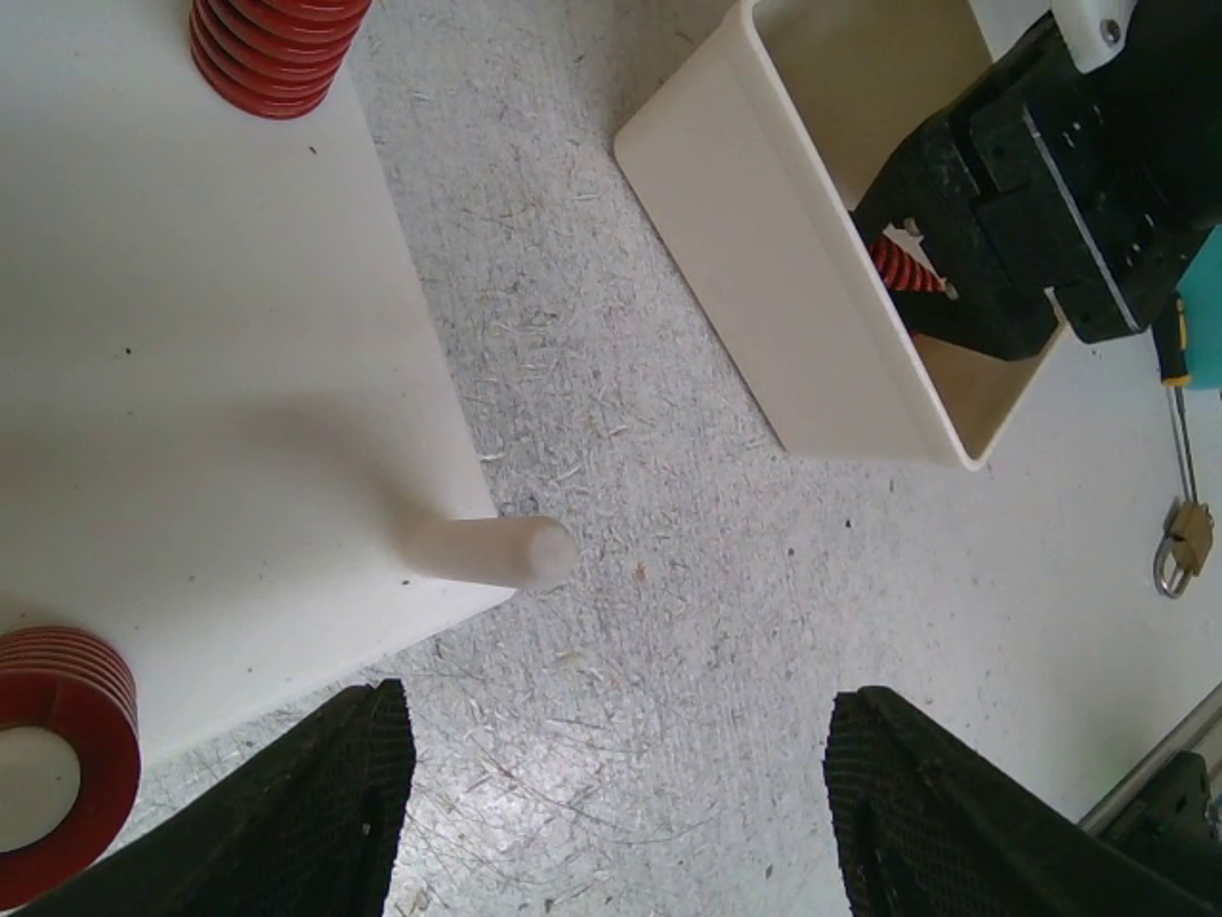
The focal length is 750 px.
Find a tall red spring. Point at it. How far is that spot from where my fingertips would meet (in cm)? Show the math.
Where the fingertips would meet: pixel (628, 729), depth ≈ 9.5 cm
Tall red spring: pixel (270, 56), depth ≈ 14.5 cm
Forward = object depth - fingertip depth = 14.5 - 9.5 = 5.0 cm
Right of the fingertips ≈ -7.0 cm
Down from the fingertips ≈ -11.5 cm
Total distance = sqrt(forward^2 + right^2 + down^2) = sqrt(5.0^2 + (-7.0)^2 + (-11.5)^2) = 14.4 cm
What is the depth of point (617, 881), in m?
0.222
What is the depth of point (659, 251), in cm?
25.0
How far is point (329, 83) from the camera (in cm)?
16.5
